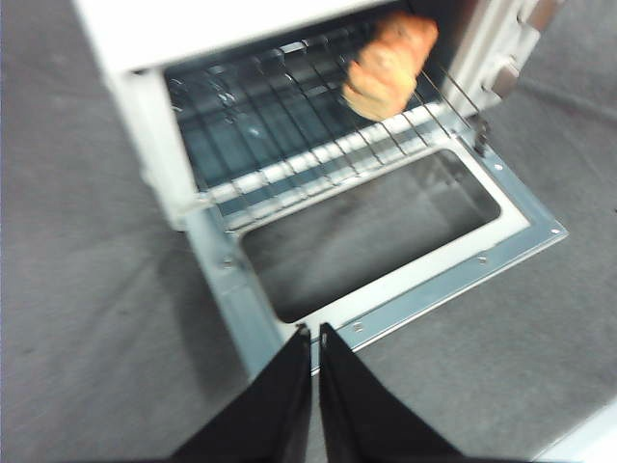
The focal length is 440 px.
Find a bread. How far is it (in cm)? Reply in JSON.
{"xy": [380, 86], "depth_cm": 35.1}
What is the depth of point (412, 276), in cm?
35.3
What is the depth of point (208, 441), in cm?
7.0
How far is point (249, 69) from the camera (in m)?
0.45
